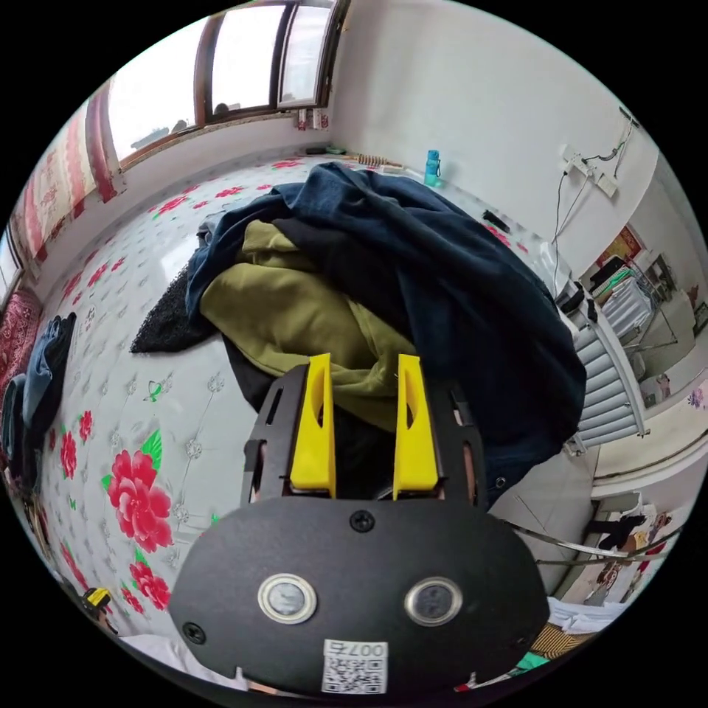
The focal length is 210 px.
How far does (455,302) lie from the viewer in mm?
213

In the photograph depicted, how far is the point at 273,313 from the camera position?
0.963ft

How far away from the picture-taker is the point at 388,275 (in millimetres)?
232

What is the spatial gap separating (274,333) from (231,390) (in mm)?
142

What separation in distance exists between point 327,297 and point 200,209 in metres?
1.038

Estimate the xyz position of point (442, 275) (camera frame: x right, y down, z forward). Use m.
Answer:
(0.098, -0.096, 0.210)

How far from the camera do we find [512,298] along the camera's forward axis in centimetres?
18.0

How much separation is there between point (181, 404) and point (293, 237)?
1.181ft

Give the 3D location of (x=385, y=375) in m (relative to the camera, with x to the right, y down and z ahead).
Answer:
(0.034, 0.016, 0.226)

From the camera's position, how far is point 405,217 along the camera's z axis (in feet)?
0.657

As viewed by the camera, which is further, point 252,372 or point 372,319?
point 252,372

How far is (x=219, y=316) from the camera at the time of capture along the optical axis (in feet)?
1.125

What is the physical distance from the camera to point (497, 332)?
0.206 m

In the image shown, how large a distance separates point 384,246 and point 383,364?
0.454ft

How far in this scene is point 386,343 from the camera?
0.743 ft

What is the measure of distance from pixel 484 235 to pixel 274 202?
1.118 feet

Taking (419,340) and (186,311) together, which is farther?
(186,311)

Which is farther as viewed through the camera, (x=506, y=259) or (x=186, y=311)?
(x=186, y=311)

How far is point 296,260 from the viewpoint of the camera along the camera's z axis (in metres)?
0.262

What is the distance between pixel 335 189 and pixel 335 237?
0.085m

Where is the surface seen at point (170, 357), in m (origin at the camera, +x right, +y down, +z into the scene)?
(-0.404, -0.009, 0.349)
